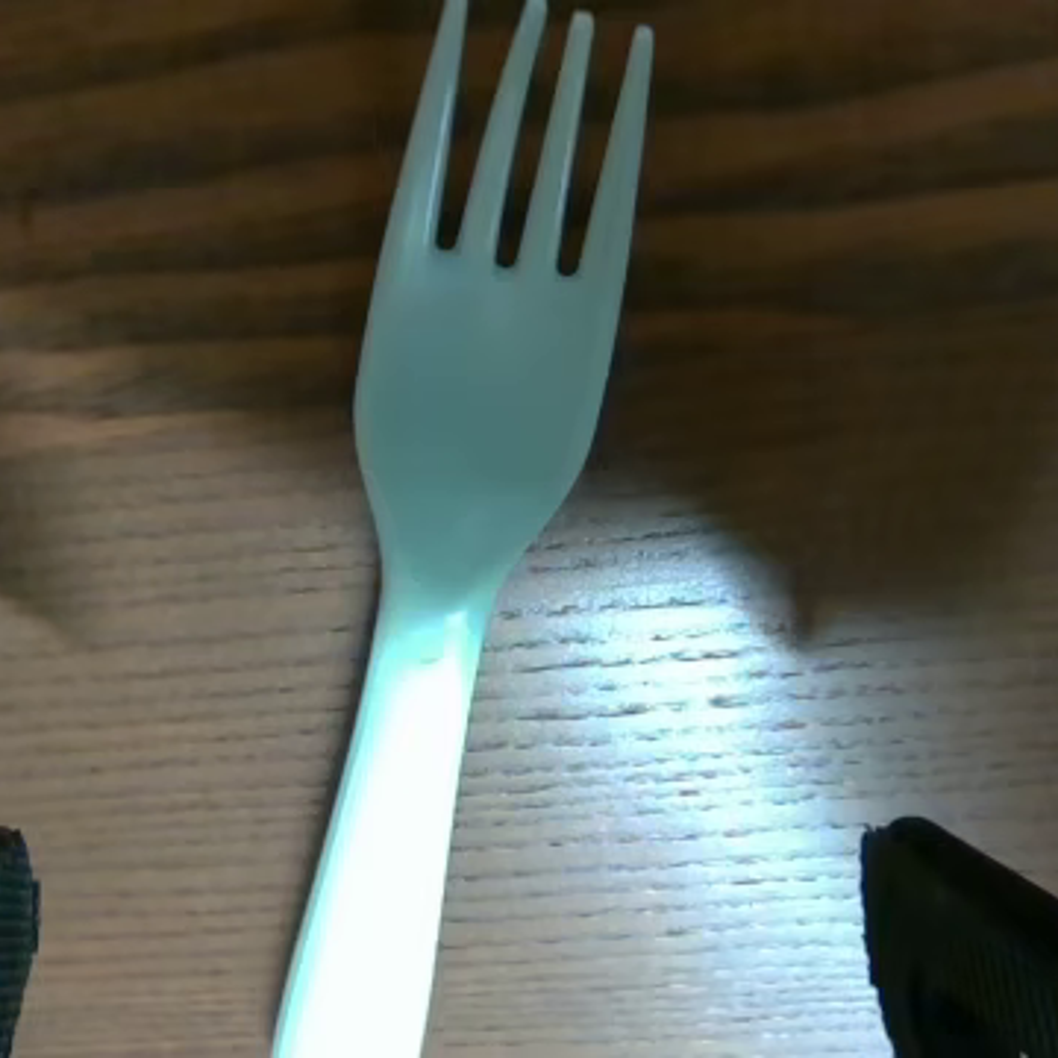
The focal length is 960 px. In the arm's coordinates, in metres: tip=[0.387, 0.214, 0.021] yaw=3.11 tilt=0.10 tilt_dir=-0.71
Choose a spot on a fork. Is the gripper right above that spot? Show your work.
Fork: at (489, 336)
Going straight down, the gripper lands at: (485, 702)
Error right in the picture: about 0.001 m
Error up in the picture: about 0.047 m
Picture right, in the arm's axes = (cos(yaw), sin(yaw)) = (cos(3.11), sin(3.11)) = (-1.000, 0.032)
Picture up, in the arm's axes = (-sin(yaw), cos(yaw)) = (-0.032, -1.000)
Move = error right * picture right + error up * picture up = 0.001 * (-1.000, 0.032) + 0.047 * (-0.032, -1.000) = (-0.003, -0.047) m
New position = tip + move = (0.387, 0.214) + (-0.003, -0.047) = (0.384, 0.167) m
Length of the move = sqrt((-0.003)^2 + (-0.047)^2) = 0.047 m
Lined up (within 0.02 m)? 0.047 >= 0.02, so no
